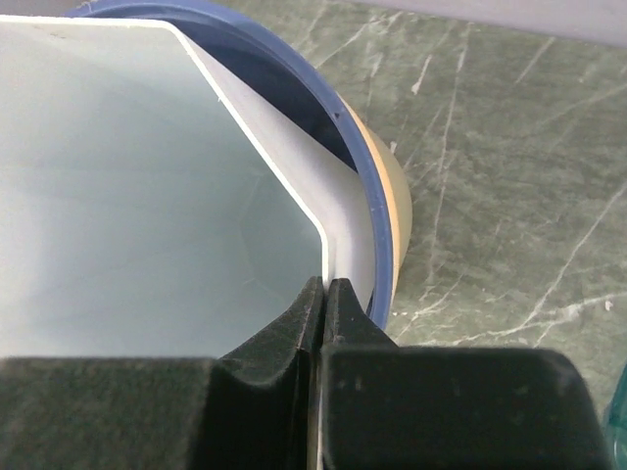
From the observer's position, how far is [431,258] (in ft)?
1.493

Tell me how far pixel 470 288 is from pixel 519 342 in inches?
2.78

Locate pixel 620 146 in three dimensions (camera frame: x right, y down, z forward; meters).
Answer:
(0.305, -0.088, 0.396)

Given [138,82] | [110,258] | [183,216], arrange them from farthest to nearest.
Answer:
[183,216] → [110,258] → [138,82]

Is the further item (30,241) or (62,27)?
(30,241)

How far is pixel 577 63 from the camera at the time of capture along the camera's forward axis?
42.1 centimetres

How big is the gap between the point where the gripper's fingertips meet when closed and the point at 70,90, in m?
0.150

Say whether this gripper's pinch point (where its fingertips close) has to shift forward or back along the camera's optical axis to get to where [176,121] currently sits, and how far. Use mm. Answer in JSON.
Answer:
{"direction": "forward", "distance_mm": 84}

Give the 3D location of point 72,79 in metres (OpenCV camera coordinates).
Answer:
(-0.105, -0.068, 0.193)

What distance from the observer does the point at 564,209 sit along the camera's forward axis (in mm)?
409

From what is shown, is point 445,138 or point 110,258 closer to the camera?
point 110,258

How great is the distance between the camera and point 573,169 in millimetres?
410

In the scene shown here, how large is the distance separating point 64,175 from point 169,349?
0.124m

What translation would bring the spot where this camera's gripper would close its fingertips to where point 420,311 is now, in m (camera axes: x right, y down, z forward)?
(0.110, 0.065, 0.303)

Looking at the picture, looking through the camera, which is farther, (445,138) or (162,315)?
(445,138)

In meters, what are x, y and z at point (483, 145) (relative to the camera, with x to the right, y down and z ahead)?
(0.186, -0.098, 0.449)

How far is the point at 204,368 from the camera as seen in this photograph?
0.110ft

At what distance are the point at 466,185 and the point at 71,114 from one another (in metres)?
0.371

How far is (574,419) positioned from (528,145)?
0.465 m

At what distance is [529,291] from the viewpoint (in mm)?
412

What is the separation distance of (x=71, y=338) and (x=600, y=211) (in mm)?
453

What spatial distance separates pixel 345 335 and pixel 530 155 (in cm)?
41.8

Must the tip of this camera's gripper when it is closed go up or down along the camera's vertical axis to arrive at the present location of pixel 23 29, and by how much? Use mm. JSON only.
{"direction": "up", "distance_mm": 97}

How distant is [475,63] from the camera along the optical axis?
463mm

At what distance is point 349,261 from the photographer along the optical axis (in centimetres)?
15.2

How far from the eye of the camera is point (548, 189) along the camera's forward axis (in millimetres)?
417

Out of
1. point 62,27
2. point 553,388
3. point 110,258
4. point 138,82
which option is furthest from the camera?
point 110,258
